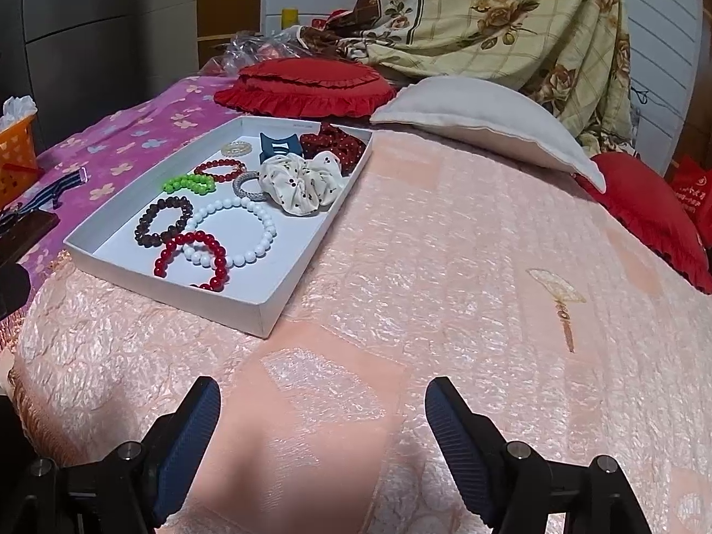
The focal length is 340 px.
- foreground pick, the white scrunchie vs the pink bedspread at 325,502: the pink bedspread
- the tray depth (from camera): 27.7 centimetres
